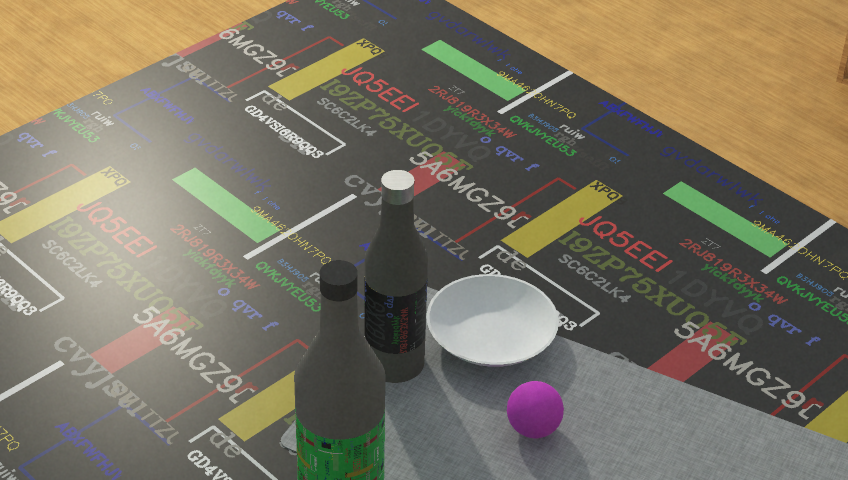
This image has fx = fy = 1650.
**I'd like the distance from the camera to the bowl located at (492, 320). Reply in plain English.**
Roughly 1.69 metres from the viewpoint.

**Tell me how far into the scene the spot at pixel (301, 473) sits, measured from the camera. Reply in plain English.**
I'd estimate 1.42 metres.

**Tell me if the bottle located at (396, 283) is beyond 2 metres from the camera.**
No.

